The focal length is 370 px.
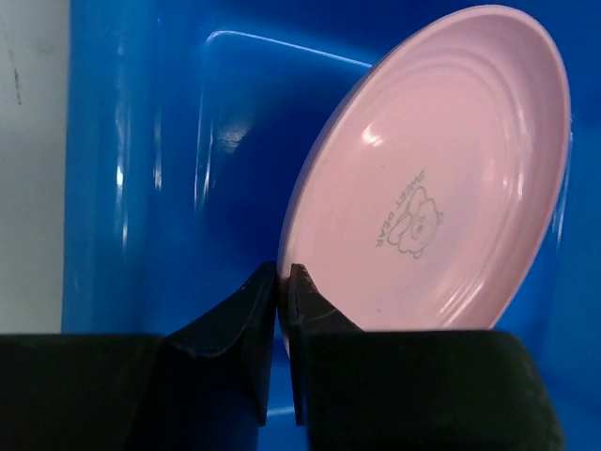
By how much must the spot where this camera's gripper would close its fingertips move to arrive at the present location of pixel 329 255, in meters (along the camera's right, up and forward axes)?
(0.018, 0.005, 0.015)

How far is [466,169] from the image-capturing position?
7.66 inches

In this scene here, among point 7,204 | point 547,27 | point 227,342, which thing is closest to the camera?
point 227,342

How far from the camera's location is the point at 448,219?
203 mm

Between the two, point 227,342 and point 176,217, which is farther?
point 176,217

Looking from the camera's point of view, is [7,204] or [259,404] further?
[7,204]

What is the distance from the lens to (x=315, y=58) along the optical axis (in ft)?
0.733

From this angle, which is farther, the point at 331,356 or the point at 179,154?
the point at 179,154

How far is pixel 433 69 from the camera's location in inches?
6.05

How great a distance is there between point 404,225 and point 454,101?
6.3 centimetres

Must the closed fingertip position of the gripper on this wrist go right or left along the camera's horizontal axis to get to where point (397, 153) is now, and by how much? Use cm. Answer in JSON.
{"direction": "right", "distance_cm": 4.8}

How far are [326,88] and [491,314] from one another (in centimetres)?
17.7

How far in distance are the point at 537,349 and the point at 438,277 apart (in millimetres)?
183

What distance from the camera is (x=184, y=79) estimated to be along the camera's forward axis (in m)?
0.194

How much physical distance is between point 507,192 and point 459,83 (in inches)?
3.44

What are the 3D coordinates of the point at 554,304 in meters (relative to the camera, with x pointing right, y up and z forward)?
(0.217, -0.064, 0.313)

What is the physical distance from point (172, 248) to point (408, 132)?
0.136 meters

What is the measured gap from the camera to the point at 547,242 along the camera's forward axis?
0.315 metres

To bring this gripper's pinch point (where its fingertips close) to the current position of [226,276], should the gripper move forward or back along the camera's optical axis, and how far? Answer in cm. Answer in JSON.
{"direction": "forward", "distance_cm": 7.0}

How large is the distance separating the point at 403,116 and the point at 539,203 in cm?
12.5

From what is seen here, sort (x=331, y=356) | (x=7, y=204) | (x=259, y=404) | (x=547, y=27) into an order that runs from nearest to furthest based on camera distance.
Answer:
(x=331, y=356), (x=259, y=404), (x=7, y=204), (x=547, y=27)

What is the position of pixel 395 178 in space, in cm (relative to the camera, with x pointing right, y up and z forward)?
(4.3, 2.4, 17.0)

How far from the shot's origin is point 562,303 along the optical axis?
0.309 m

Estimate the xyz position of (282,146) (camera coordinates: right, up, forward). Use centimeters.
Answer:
(-1.2, 5.1, 22.2)

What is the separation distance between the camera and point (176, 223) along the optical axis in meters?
0.201

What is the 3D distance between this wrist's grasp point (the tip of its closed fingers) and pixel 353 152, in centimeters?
5.5

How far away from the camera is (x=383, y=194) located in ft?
0.556
